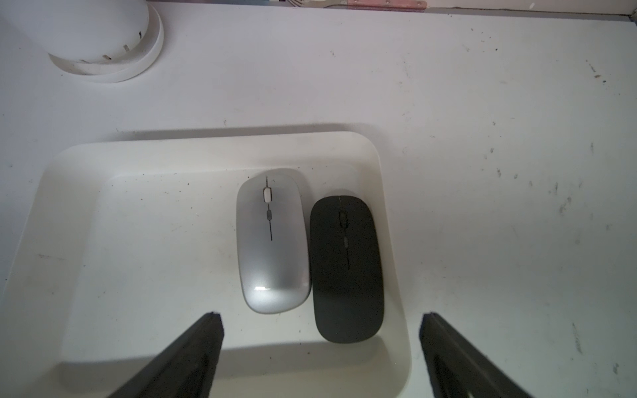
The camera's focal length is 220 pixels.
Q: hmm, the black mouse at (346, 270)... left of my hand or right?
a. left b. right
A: b
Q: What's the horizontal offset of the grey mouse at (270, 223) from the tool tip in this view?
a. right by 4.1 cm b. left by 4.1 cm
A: b
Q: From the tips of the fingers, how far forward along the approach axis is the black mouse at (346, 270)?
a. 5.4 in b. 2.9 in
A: b
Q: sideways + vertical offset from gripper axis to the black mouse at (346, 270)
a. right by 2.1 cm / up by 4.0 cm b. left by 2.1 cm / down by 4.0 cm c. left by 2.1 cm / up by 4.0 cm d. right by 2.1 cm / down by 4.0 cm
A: d
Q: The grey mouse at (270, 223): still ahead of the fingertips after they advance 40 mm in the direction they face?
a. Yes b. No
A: a
